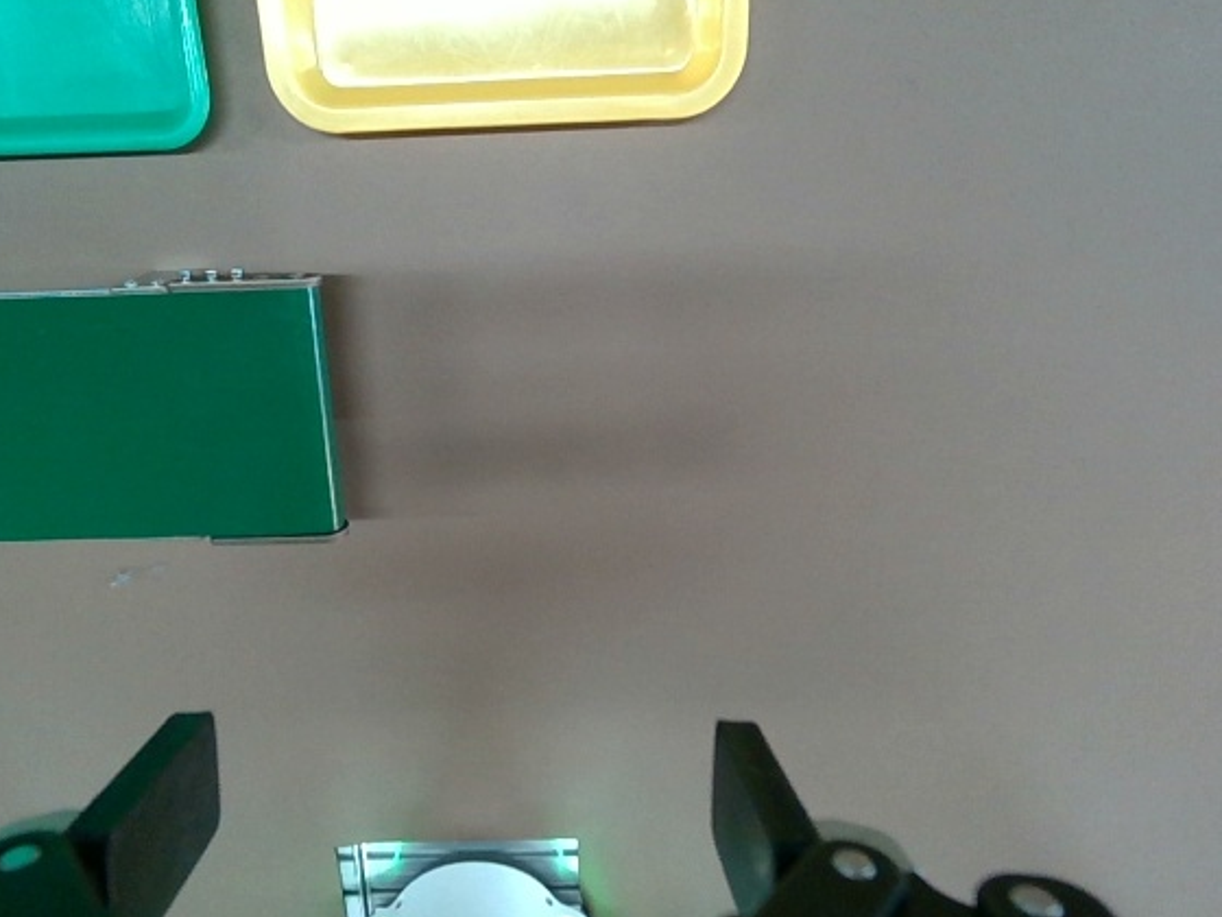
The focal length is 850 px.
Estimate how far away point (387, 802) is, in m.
0.675
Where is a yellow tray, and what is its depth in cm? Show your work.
Pixel: (409, 14)
Edge pixels: (262, 18), (747, 18)
Apparent size = 747 − 262 = 485 px
True size ≈ 26.4 cm
Distance = focal length × true size / apparent size = 850 × 26.4 / 485 = 46.3 cm
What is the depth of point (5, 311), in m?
0.467
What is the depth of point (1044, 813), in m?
0.676
